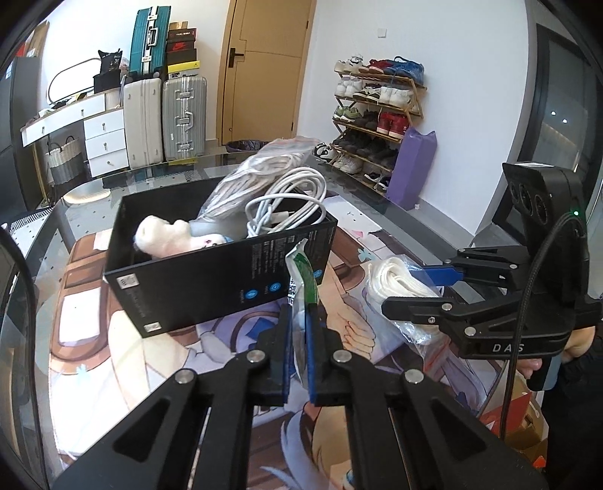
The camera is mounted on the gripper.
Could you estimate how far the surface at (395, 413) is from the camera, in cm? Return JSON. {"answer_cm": 6.1}
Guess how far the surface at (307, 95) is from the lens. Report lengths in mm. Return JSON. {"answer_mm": 2145}
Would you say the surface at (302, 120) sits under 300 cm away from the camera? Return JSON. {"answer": true}
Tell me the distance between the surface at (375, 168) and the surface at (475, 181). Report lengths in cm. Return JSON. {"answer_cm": 75.7}
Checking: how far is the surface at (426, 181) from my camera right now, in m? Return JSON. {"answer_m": 1.406}
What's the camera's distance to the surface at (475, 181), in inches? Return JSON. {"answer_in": 43.4}
